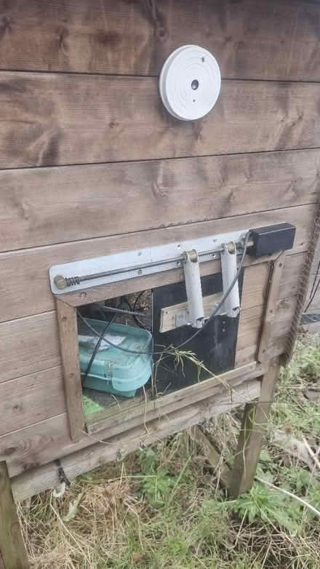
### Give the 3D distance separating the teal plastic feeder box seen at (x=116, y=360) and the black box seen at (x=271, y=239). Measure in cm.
35.4 centimeters.

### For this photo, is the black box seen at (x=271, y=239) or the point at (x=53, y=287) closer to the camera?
The point at (x=53, y=287).

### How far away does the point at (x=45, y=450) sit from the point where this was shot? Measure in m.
0.856 meters.

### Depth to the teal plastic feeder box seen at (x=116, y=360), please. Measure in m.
0.929 meters.

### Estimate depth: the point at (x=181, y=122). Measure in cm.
72.5 centimeters.

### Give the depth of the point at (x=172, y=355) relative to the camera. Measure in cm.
94.3 centimeters.

